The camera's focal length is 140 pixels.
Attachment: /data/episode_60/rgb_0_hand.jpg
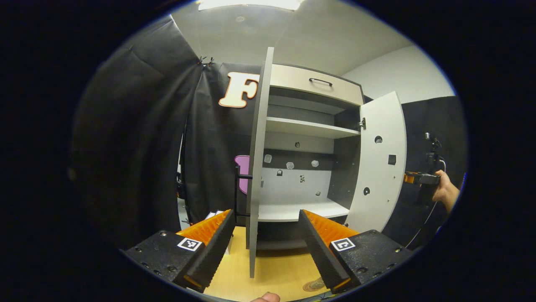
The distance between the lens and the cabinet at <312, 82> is 48.1 centimetres.
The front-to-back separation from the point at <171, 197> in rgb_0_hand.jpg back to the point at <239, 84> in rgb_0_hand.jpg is 14.7 centimetres.
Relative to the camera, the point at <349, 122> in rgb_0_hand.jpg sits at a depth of 60.0 centimetres.
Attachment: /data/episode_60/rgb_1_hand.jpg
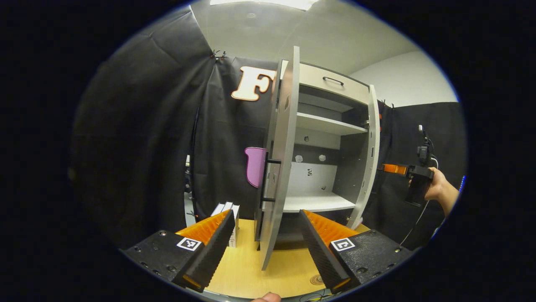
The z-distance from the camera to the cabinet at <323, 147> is 78.3 centimetres.
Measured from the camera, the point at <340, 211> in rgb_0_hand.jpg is 54.3 centimetres away.
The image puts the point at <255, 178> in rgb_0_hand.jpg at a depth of 21.8 centimetres.
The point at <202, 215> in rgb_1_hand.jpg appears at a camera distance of 75.7 centimetres.
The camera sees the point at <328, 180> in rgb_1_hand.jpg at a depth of 79.5 centimetres.
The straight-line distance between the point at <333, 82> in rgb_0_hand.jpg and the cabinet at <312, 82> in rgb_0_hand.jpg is 12.3 centimetres.
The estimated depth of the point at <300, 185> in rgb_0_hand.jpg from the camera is 75.8 centimetres.
